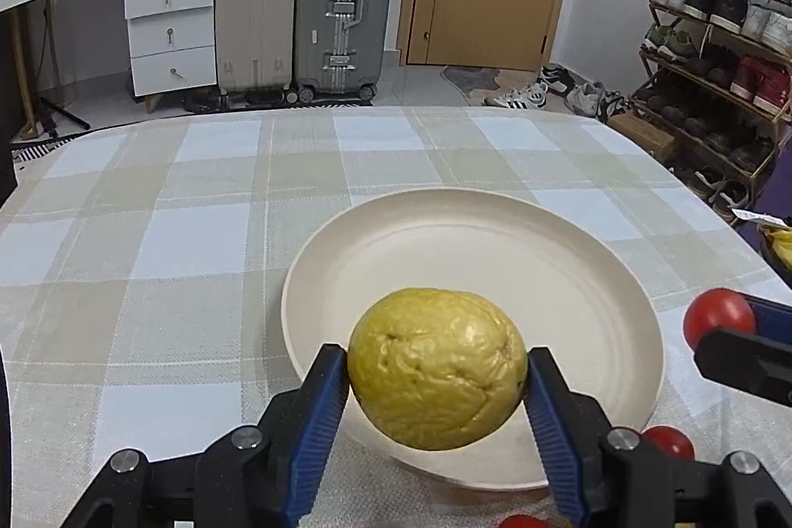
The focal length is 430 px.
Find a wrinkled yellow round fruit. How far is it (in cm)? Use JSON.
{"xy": [435, 361], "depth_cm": 9.7}
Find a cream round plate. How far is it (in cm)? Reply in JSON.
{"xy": [567, 292], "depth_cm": 25.3}
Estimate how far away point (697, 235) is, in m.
0.344
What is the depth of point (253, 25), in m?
1.294
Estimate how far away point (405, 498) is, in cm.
15.0
